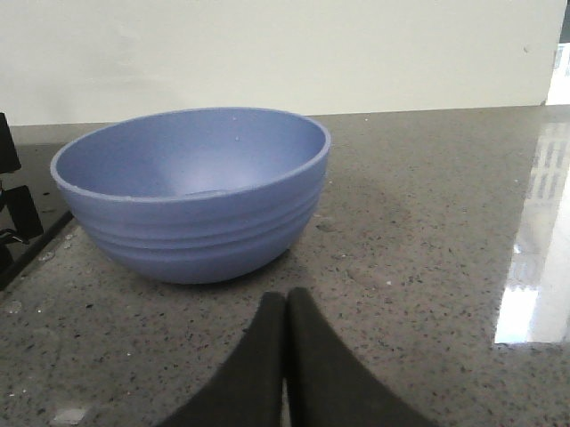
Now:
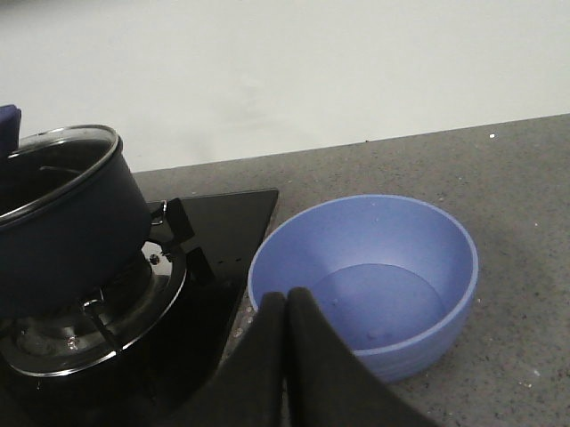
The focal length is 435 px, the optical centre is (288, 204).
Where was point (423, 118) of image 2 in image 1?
[304, 99]
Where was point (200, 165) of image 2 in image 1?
[55, 125]
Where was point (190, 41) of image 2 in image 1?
out of view
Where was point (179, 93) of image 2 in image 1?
[38, 34]
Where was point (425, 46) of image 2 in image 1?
[308, 21]
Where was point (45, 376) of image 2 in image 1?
out of view
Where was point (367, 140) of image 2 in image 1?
hidden
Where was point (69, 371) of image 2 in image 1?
out of view
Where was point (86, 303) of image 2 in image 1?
out of view
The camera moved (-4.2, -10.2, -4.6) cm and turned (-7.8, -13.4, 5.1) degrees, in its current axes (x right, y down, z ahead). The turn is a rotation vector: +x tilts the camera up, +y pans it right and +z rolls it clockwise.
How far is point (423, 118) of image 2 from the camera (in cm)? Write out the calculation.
Match in image 1: (304, 99)
Lens distortion: small
Corrected for the turn = (304, 99) rotated by (7.8, 13.4, -5.1) degrees = (399, 23)
Disparity in y = 23 - 118 = -95 px
Pixels from centre = 23 - 204 = -181 px
Depth = (focal length * move down - pixels from centre * move ahead) / disparity = (435 * (-10.2) - (-181) * (-4.6)) / (-95) = (-4437 - 832.6) / (-95) = -5269.6 / (-95) = 55.5 cm
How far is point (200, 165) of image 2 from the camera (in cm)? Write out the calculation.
Match in image 1: (55, 125)
Lens distortion: small
Corrected for the turn = (55, 125) rotated by (7.8, 13.4, -5.1) degrees = (160, 88)
Disparity in y = 88 - 165 = -77 px
Pixels from centre = 88 - 204 = -116 px
Depth = (focal length * move down - pixels from centre * move ahead) / disparity = (435 * (-10.2) - (-116) * (-4.6)) / (-77) = (-4437 - 533.6) / (-77) = -4970.6 / (-77) = 64.6 cm
